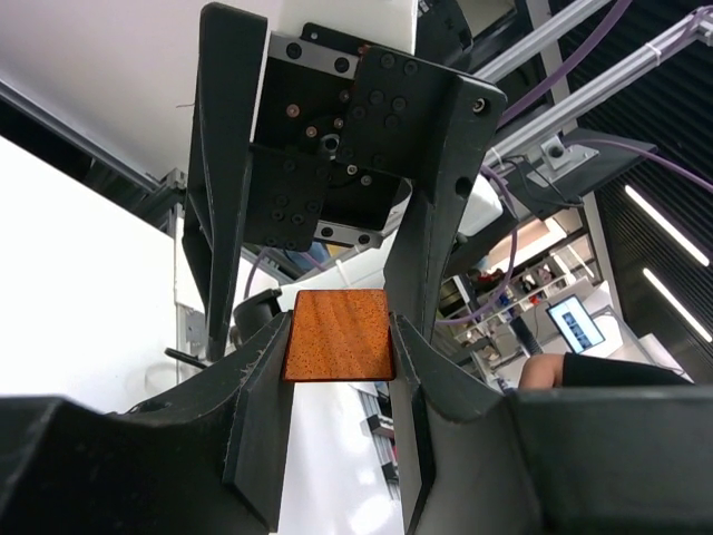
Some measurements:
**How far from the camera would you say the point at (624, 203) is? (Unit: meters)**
4.60 meters, roughly.

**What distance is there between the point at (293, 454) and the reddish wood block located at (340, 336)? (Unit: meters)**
Looks like 0.63 meters.

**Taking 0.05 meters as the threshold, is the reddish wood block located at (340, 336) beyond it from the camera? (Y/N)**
Y

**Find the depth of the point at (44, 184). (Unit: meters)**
It's 0.56 meters away.

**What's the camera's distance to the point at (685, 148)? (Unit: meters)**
It's about 3.15 meters away.

